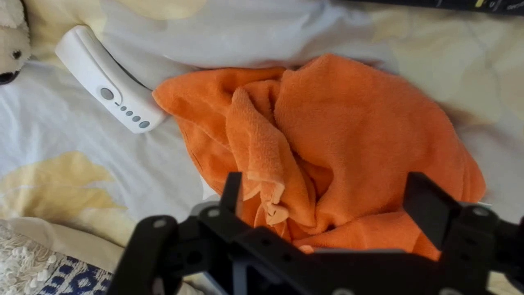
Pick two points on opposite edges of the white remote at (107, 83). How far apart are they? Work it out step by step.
Physical size ≈ 4.6 cm
Edges: (94, 96), (122, 69)
Size in the image = √((122 - 94)² + (96 - 69)²) = 39 px
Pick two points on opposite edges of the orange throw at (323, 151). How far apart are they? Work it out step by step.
Physical size ≈ 33.3 cm
Edges: (185, 141), (476, 164)
Size in the image = √((476 - 185)² + (164 - 141)²) = 292 px
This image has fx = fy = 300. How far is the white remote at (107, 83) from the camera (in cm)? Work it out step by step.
Distance = focal length × physical size / size in the image = 300 × 4.6 / 39 = 35.4 cm
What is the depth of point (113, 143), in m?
0.414
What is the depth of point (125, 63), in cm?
32.8
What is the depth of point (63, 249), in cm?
48.2
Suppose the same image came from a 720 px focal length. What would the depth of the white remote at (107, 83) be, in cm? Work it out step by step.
Distance = focal length × physical size / size in the image = 720 × 4.6 / 39 = 84.9 cm
